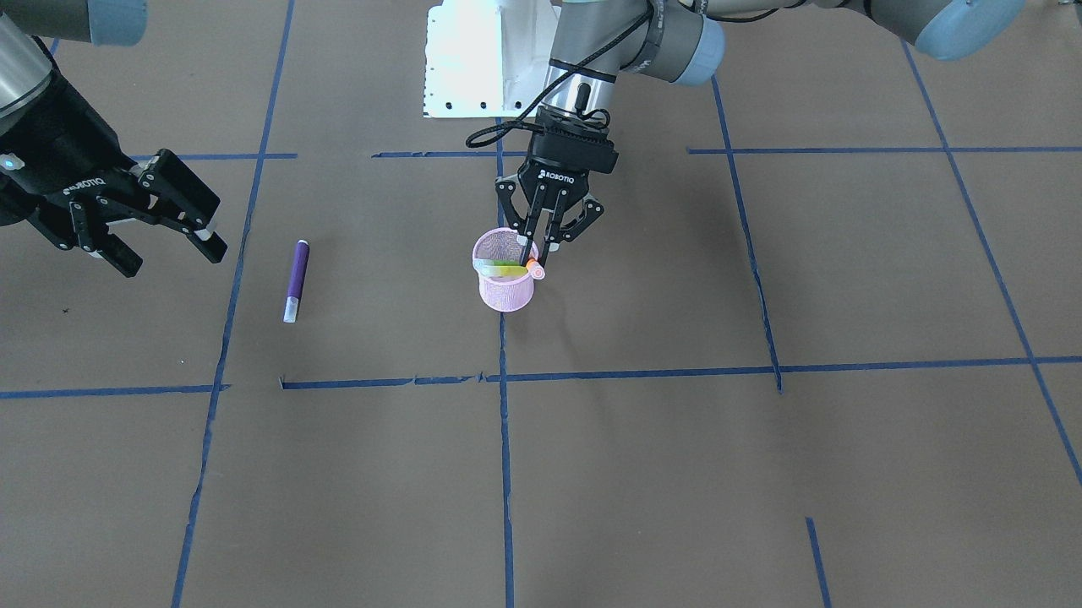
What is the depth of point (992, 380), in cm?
86.7
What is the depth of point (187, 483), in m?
0.757
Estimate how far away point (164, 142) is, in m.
0.974
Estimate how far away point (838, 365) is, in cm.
86.3
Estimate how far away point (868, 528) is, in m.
0.776
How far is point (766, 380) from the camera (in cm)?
84.9
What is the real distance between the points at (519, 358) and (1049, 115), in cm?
110.2
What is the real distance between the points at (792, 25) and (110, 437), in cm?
135.2
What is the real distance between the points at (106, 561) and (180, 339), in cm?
29.5
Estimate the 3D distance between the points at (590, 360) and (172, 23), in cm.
99.6
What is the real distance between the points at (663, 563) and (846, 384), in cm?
37.5
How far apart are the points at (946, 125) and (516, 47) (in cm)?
79.4
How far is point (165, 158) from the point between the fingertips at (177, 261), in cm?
11.9
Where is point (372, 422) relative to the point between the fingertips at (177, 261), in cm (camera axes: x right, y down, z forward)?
9.6, 20.0, 27.3
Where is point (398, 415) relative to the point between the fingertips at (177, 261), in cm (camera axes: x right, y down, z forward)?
13.1, 19.0, 27.8
